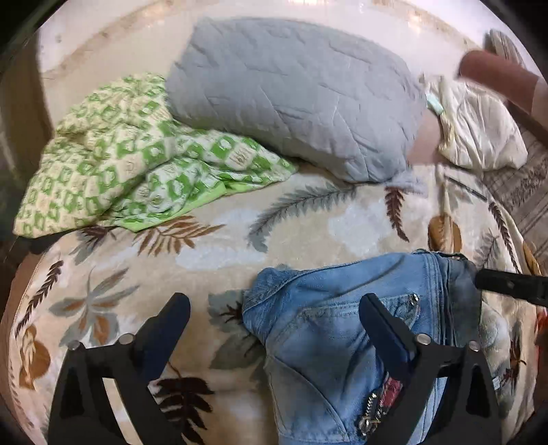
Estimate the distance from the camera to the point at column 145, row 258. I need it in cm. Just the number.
25.5

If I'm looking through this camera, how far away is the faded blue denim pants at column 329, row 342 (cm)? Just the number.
13.1

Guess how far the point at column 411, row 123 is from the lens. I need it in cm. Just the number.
34.1

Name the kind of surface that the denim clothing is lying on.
A cream cloth with a leaf print

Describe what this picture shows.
Black gripper fingers are over a piece of blue denim clothing on a leaf-patterned cloth, with a grey pillow and a green and white patterned cloth behind it.

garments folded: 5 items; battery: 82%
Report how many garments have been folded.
5 items

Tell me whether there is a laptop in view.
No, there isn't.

